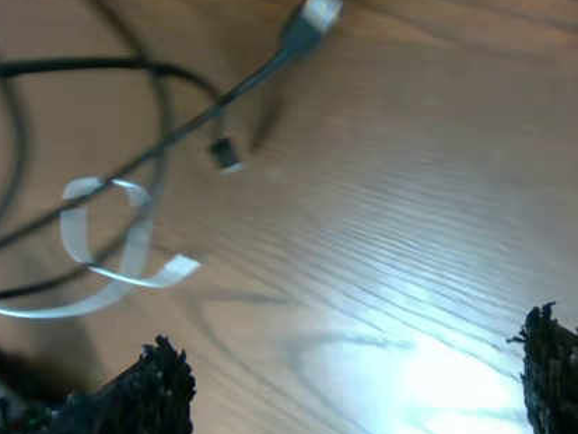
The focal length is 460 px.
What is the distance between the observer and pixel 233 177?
336 millimetres

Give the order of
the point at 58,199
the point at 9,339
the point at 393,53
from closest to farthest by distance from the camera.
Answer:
1. the point at 393,53
2. the point at 58,199
3. the point at 9,339

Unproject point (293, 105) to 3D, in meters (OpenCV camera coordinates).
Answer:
(0.004, -0.073, 0.300)

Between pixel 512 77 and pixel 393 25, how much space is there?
7.4cm

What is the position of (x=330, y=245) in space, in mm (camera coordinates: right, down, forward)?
(28, 19, 300)

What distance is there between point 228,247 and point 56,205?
0.687ft

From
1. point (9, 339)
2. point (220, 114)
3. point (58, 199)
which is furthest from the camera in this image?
point (9, 339)

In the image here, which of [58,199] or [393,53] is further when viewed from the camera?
[58,199]

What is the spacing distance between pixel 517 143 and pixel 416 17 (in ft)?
0.30

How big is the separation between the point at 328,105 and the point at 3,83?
364 millimetres

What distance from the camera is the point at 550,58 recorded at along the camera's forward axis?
214 millimetres

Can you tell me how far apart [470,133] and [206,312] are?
0.24m

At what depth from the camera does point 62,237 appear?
461 millimetres

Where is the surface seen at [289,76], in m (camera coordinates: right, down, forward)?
(0.001, -0.092, 0.299)

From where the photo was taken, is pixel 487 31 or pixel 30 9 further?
pixel 30 9

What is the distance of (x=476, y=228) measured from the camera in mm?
247

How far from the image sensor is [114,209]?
0.41 meters

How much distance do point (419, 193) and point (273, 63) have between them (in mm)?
131

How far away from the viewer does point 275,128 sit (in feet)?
1.02

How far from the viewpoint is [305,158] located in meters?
0.30

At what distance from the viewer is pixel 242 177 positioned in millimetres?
331

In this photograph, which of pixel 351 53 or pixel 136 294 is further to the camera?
pixel 136 294

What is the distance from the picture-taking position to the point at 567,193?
0.22 m
